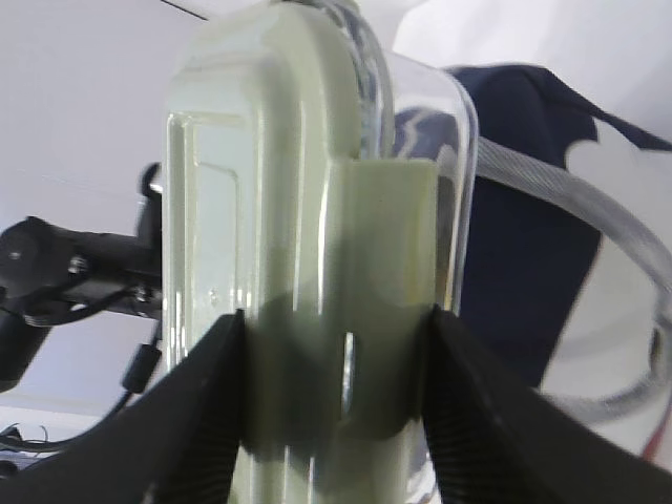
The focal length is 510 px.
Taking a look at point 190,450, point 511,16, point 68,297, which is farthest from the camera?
point 511,16

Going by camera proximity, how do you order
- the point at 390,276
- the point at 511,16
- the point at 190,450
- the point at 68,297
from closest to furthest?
the point at 190,450 → the point at 390,276 → the point at 68,297 → the point at 511,16

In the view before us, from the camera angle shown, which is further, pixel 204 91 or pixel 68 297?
pixel 68 297

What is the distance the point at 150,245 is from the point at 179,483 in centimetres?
33.5

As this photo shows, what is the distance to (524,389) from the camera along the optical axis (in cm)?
8.4

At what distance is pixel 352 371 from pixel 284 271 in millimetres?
23

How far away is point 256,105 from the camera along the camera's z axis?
0.338ft

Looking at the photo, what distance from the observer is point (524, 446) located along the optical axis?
6.7cm

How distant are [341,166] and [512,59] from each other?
0.533m

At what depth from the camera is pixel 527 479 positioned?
0.196 feet

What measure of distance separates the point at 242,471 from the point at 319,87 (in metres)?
0.083

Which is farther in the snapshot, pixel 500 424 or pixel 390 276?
pixel 390 276

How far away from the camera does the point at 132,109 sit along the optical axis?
2.767 ft

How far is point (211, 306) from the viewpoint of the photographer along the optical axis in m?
0.132

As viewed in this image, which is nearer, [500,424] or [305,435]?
[500,424]

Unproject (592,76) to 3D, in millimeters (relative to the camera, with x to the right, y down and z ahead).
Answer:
(225, -139, 460)

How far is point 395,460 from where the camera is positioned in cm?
10.3

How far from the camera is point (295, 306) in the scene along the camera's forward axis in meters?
0.100

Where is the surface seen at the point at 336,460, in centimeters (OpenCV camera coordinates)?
(0.0, 4.4, 10.0)

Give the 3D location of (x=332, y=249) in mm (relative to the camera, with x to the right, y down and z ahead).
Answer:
(-1, 3, 95)

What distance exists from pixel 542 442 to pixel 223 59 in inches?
3.94

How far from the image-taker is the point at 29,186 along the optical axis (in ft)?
2.686

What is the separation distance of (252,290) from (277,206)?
0.064 ft
